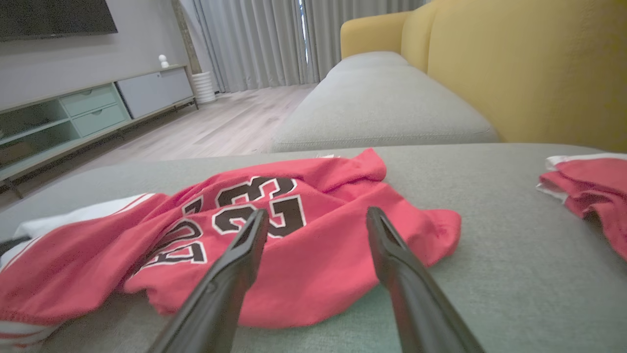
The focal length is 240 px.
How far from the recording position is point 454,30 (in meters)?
0.877

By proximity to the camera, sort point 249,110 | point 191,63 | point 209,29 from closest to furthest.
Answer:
point 249,110 → point 191,63 → point 209,29

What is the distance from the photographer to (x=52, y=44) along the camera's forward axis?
168.8cm

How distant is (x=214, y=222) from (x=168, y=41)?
3585 mm

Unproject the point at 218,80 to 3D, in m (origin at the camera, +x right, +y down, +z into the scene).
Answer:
(-1.473, -1.780, 3.677)

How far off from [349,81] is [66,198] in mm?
984

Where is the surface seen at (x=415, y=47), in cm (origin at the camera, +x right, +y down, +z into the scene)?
(65.0, -94.8, 152.0)

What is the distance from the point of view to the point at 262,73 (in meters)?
3.523

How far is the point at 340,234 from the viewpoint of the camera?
18.4 centimetres

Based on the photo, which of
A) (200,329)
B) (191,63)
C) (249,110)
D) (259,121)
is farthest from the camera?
(191,63)

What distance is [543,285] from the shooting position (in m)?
0.160

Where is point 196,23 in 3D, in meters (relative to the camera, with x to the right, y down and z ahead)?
(-1.639, -2.401, 3.272)

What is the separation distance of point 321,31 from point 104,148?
2.786 metres

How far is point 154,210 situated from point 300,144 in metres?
0.393

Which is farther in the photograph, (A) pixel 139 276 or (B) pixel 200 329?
(A) pixel 139 276

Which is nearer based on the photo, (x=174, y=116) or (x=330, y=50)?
(x=174, y=116)

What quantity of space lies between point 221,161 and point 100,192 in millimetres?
194

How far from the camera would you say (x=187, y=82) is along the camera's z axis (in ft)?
8.809

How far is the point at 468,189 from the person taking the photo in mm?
257

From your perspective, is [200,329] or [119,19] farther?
[119,19]

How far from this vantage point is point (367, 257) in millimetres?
176

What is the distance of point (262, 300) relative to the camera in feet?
0.509

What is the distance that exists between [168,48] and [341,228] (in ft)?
11.854
